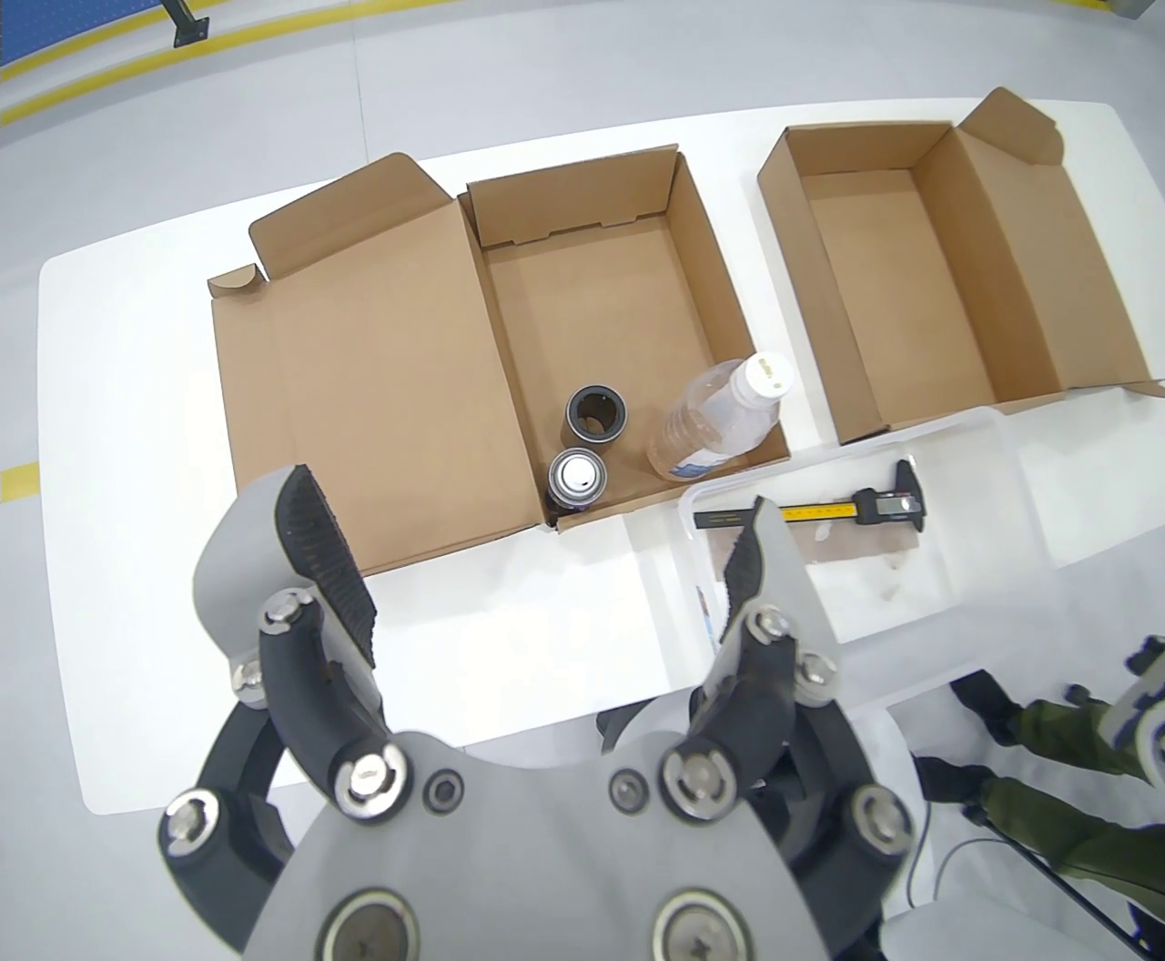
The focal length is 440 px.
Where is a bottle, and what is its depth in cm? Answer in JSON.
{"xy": [730, 409], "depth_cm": 27.4}
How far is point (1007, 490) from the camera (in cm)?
35.1
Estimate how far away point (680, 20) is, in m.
1.482
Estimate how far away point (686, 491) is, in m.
0.348
